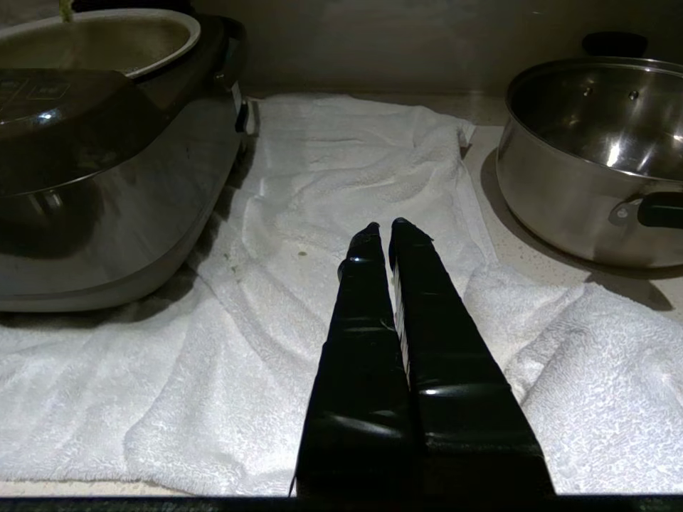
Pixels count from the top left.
3D dist the spot at pixel <112, 62> to the steel pan @ <647, 157> ... 60.2 centimeters
camera range to the steel pan @ <647, 157> ... 48.5 centimeters
front-most of the spot at pixel <152, 233>, the spot at pixel <486, 151> ... the spot at pixel <152, 233>
depth to the spot at pixel <112, 62> ... 51.5 centimeters
depth to the spot at pixel <60, 400> ... 34.2 centimeters
the spot at pixel <387, 159> to the spot at pixel <13, 312> straight line ... 39.9 centimeters
nearer the camera, the spot at pixel <387, 159> or the spot at pixel <13, 312> ... the spot at pixel <13, 312>
the spot at pixel <531, 304> depth value ... 33.5 centimeters
